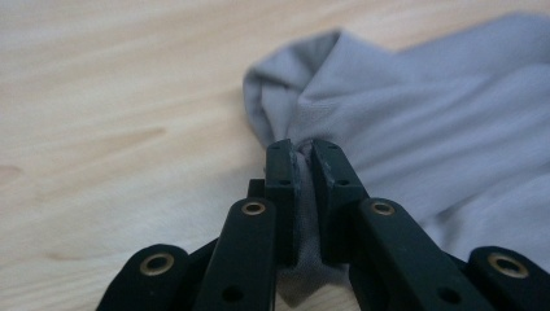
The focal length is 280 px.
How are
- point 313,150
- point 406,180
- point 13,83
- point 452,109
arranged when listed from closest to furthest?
1. point 313,150
2. point 406,180
3. point 452,109
4. point 13,83

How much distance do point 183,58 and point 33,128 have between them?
0.309 ft

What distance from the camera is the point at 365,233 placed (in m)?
0.066

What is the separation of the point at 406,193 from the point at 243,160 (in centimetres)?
7.9

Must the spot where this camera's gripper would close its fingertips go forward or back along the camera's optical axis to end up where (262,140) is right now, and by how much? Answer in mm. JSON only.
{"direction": "forward", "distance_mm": 37}

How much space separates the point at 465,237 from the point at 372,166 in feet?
0.141

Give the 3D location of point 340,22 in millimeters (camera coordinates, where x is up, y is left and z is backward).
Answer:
(99, -49, -209)

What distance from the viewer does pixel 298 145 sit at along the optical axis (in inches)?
4.68

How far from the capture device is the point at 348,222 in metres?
0.079

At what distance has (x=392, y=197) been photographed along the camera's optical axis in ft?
0.383

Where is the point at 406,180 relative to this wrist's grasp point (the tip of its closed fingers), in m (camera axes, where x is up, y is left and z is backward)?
(-0.003, -0.047, -0.008)

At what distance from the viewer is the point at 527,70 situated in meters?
0.170

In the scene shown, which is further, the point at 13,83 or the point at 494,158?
the point at 13,83

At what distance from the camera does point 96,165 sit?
145 millimetres

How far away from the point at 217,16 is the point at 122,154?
12.8 cm

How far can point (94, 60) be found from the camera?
0.607 feet

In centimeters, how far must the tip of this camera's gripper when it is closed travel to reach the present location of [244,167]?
4.0

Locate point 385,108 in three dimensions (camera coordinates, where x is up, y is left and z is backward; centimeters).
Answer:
(2.3, -5.3, -13.4)

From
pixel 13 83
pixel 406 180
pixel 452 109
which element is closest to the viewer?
pixel 406 180

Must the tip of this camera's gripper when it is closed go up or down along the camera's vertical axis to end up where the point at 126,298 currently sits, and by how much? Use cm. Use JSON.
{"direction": "down", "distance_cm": 1.8}

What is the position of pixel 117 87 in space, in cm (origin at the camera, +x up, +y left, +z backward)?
(4.2, 9.7, -17.2)

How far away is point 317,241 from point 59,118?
0.530 ft

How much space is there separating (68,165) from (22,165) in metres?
0.023

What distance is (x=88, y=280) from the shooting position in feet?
0.383

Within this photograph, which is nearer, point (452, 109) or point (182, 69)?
point (452, 109)

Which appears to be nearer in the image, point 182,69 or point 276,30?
point 182,69

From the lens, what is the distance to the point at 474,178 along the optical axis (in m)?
0.125
